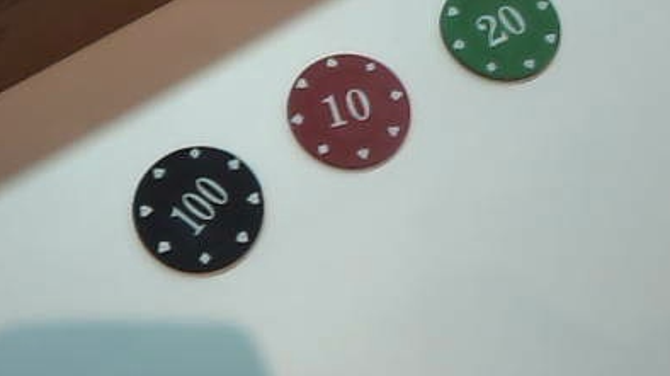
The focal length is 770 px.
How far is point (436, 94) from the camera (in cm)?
24.3
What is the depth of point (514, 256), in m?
0.225
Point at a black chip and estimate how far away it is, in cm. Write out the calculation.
Pixel: (198, 210)
Endpoints: (133, 210), (262, 210)
Size in pixels = 262 - 133 = 129 px
Real size ~ 3.8 cm
Depth = focal length * real size / size in pixels = 770 * 3.8 / 129 = 22.7 cm
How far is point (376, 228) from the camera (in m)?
0.227
